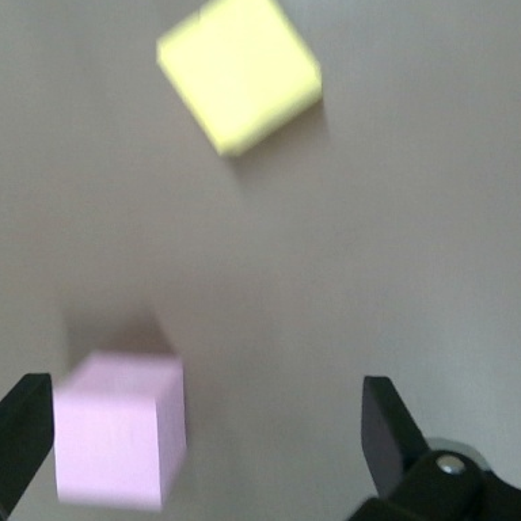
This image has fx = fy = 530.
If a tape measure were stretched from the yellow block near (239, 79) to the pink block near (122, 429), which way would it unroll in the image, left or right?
left
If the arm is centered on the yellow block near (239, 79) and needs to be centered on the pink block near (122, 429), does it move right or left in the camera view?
left
